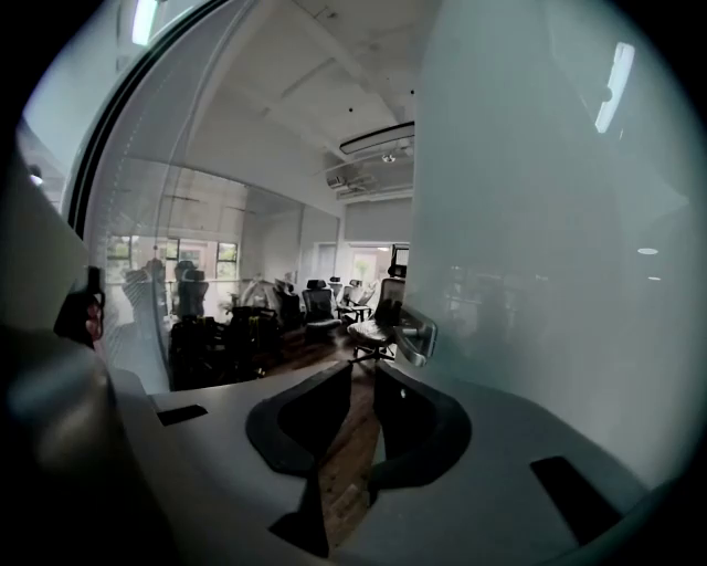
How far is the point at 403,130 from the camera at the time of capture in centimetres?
158.1

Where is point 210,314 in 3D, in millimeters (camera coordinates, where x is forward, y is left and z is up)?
(2148, 2363, -571)

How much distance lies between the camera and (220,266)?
7.348ft

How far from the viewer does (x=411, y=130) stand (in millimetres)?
1550

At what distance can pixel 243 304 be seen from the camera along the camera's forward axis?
261.6 cm

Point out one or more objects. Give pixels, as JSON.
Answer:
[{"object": "metal lever handle", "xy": [414, 337]}]

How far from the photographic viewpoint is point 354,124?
2.31 meters

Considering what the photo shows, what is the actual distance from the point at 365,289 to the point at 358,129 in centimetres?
312.8

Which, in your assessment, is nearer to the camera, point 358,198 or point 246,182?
point 246,182

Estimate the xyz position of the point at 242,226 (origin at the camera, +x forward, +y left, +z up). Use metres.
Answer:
(2.414, 1.926, 0.891)

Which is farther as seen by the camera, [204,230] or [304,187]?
[304,187]

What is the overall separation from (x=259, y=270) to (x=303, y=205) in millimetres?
1604

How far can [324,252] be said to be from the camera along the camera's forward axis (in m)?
3.91

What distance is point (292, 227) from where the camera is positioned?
3.15 metres

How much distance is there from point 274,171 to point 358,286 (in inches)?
110.25

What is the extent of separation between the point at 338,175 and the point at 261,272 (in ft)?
9.46

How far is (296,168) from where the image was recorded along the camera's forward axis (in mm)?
2841

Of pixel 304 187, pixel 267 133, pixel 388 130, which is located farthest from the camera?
pixel 304 187
